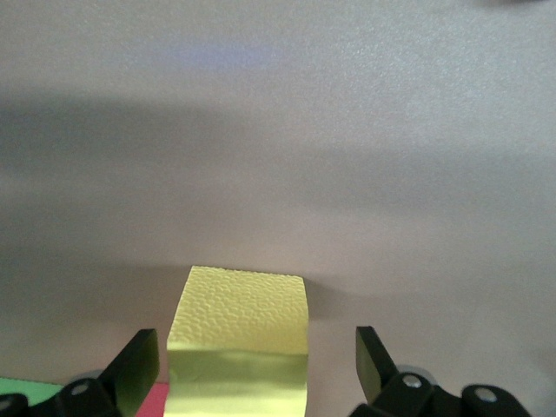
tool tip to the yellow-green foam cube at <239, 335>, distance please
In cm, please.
3.2
